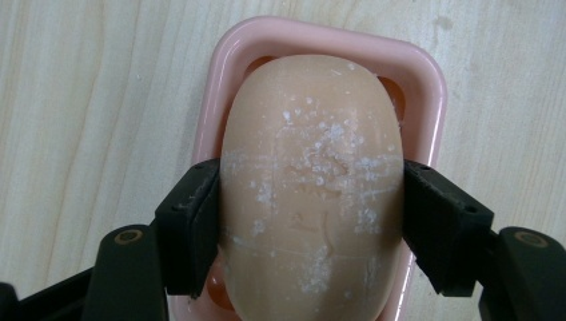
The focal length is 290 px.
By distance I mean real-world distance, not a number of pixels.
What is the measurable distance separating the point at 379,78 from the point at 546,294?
0.089 meters

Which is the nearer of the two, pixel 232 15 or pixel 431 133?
pixel 431 133

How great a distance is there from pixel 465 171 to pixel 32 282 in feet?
0.691

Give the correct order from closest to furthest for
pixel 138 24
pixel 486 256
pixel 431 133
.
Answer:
pixel 486 256 → pixel 431 133 → pixel 138 24

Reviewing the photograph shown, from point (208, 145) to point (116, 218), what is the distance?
7.4 cm

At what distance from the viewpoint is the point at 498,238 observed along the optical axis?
0.066 meters

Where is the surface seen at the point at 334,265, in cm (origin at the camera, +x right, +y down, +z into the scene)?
(1.3, 2.7, 7.5)

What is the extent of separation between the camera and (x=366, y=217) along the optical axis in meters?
0.076

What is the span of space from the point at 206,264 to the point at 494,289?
0.226 feet

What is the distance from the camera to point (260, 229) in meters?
0.075

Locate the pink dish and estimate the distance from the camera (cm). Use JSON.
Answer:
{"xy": [433, 86], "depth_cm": 10.7}

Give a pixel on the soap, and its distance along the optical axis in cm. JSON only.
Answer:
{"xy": [311, 194], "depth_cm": 7.5}

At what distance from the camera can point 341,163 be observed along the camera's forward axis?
7.5cm

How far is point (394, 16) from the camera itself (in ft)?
0.434

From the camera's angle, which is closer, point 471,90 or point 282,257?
point 282,257

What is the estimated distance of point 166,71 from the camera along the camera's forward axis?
0.133m

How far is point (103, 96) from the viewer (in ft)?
0.436

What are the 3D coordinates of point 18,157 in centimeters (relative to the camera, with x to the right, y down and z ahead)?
(-12.3, -0.2, 13.4)

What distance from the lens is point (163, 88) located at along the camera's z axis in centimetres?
13.3
